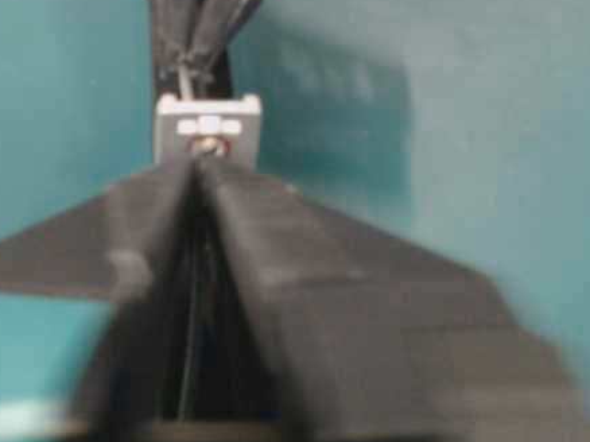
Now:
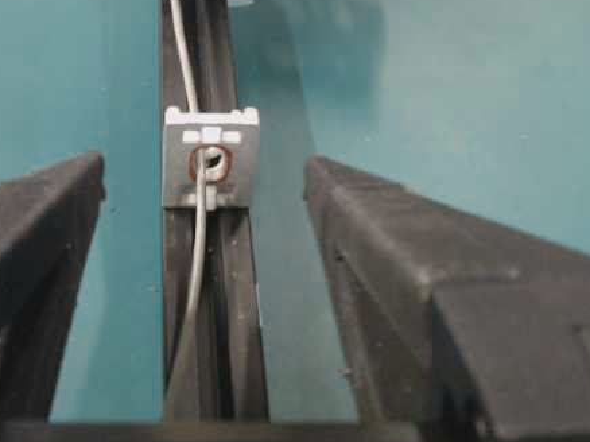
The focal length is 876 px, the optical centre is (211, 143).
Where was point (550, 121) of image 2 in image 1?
[552, 115]
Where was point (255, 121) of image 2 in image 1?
[255, 110]
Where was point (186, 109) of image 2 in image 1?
[181, 99]
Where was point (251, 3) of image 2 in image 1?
out of view
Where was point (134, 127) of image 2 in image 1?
[123, 122]
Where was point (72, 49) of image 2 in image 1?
[57, 42]
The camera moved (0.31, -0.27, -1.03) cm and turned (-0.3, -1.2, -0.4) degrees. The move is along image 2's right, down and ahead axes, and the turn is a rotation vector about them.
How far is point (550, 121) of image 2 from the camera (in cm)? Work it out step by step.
Match in image 1: (552, 115)
Lens distortion: small
Corrected for the turn = (552, 115) rotated by (0.3, 1.2, 0.4) degrees = (574, 113)
Shift in x = 574 − 550 = 24 px
Pixels from centre = 574 − 211 = 363 px
Depth = (focal length × move right − pixels from centre × move ahead) ÷ shift = (876 × 0.31 − 363 × (-1.03)) ÷ 24 = (271.56 − (-373.89)) ÷ 24 = 645.45 ÷ 24 = 26.9 cm
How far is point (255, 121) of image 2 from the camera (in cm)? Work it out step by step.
Match in image 1: (255, 110)
Lens distortion: small
Corrected for the turn = (255, 110) rotated by (0.3, 1.2, 0.4) degrees = (274, 106)
Shift in x = 274 − 255 = 19 px
Pixels from centre = 274 − 211 = 63 px
Depth = (focal length × move right − pixels from centre × move ahead) ÷ shift = (876 × 0.31 − 63 × (-1.03)) ÷ 19 = (271.56 − (-64.89)) ÷ 19 = 336.45 ÷ 19 = 17.7 cm
